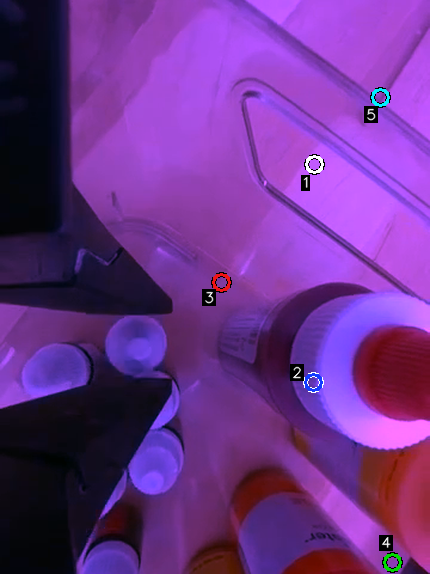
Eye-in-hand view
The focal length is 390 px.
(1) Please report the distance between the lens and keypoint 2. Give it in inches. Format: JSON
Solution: {"result_in": 2.8}
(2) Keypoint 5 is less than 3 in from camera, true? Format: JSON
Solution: {"result": false}
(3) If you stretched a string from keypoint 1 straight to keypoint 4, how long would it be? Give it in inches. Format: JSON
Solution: {"result_in": 7.1}
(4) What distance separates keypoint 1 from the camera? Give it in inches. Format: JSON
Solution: {"result_in": 7.0}
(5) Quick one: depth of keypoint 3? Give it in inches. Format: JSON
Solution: {"result_in": 6.6}
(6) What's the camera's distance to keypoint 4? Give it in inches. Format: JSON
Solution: {"result_in": 6.3}
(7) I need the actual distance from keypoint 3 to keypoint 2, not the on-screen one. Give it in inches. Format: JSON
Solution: {"result_in": 3.9}
